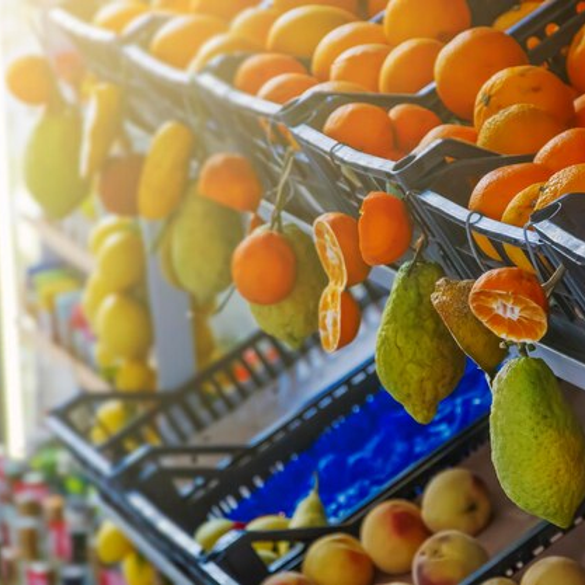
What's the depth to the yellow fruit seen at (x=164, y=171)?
It's roughly 100.3 inches from the lens.
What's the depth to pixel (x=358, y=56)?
It's roughly 83.8 inches from the lens.
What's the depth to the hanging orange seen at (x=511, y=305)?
It's roughly 61.3 inches from the lens.
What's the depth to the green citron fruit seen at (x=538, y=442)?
It's roughly 62.8 inches from the lens.
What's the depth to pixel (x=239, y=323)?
It's roughly 146.3 inches from the lens.
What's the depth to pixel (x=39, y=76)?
It's roughly 121.4 inches from the lens.
